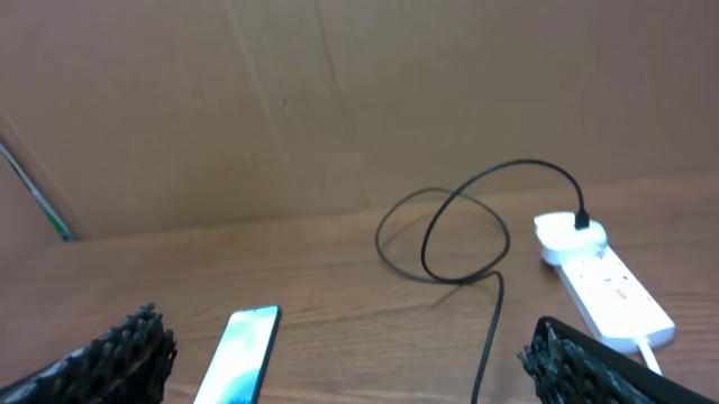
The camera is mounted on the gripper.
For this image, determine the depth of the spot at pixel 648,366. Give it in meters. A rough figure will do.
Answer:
Approx. 0.31m
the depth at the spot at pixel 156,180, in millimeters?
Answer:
Approx. 792mm
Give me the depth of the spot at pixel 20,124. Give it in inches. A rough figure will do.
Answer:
Approx. 32in
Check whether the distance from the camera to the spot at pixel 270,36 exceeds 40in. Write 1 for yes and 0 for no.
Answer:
0
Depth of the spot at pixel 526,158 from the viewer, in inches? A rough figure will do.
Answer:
Approx. 23in
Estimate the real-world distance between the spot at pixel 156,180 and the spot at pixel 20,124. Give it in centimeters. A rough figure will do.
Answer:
Approx. 34cm
